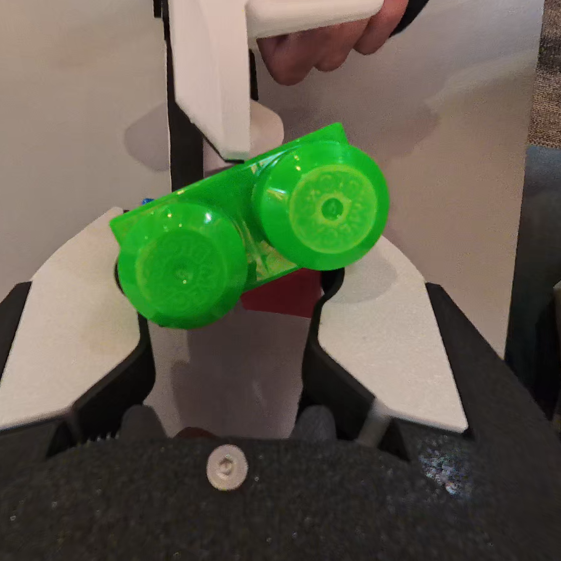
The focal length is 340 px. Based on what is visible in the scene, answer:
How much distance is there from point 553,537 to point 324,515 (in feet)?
0.104

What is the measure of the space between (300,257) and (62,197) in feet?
0.653

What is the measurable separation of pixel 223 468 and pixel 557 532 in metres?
0.046

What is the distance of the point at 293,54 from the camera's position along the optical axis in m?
0.134

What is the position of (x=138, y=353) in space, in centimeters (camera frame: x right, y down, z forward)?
(-3.0, 1.4, 6.9)

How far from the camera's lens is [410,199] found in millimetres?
200

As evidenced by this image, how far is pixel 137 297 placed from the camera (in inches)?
2.60

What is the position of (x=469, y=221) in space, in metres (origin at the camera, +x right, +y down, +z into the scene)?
(0.100, -0.035, 0.198)

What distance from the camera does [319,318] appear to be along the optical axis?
8.2 cm

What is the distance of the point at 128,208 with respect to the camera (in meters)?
0.198

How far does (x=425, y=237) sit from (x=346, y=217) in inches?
5.60

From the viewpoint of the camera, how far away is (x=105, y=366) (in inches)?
2.60

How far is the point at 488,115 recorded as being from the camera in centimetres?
20.9

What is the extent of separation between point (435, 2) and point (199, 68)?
0.248 m

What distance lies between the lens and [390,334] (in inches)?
3.18

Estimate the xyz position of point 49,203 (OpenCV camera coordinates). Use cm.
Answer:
(-15.1, -5.0, 19.7)

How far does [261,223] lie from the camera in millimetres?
70
